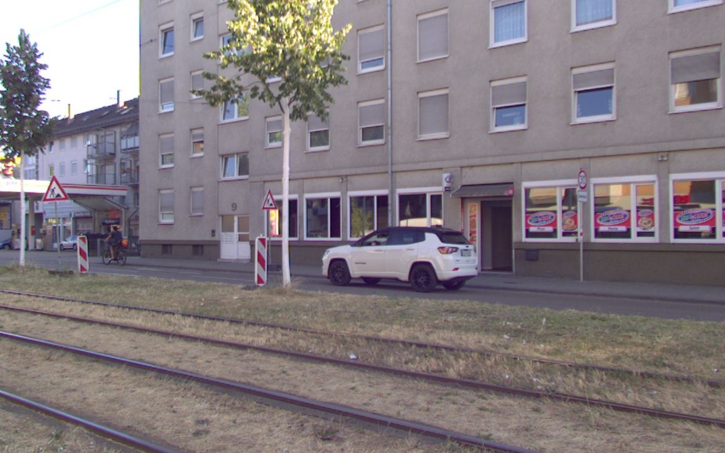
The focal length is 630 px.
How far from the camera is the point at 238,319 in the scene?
9.95 m

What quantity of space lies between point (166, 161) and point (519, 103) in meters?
17.4

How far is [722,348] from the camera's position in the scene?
768 centimetres

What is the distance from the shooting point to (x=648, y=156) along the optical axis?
62.1ft

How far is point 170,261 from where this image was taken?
97.2 feet

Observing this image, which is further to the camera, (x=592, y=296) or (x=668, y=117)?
(x=668, y=117)

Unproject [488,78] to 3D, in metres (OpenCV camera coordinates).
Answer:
(4.05, -4.71, 21.29)

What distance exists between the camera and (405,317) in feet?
32.5

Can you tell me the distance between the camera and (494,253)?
15.7 m

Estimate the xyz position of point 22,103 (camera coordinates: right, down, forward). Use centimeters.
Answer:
(-1079, -382, 1859)

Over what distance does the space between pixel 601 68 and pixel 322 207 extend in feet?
46.3

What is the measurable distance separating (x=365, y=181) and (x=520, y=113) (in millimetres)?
5941

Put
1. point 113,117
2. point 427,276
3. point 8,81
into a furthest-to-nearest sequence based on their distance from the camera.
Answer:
point 113,117
point 8,81
point 427,276

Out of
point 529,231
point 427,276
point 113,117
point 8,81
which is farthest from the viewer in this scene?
point 113,117

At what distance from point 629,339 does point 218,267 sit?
19638 millimetres

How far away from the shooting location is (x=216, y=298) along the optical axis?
41.2 ft

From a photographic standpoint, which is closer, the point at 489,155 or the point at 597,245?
the point at 597,245

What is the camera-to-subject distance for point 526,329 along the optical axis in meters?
8.84

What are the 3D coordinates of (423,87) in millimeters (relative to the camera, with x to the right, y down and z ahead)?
(2076, -4749, 22478)

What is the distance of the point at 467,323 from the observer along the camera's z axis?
30.7ft

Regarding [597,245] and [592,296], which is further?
[597,245]

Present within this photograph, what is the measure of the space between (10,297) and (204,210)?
15620mm

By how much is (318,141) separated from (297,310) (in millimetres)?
17694
